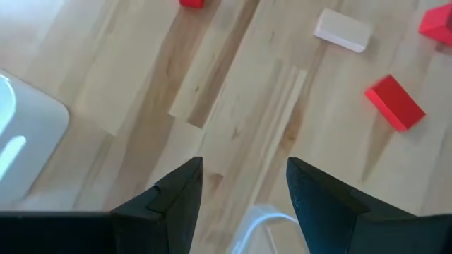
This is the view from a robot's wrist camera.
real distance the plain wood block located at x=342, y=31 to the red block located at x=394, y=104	10.2 cm.
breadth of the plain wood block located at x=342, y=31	3.3 cm.
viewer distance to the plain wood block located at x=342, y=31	26.5 cm.
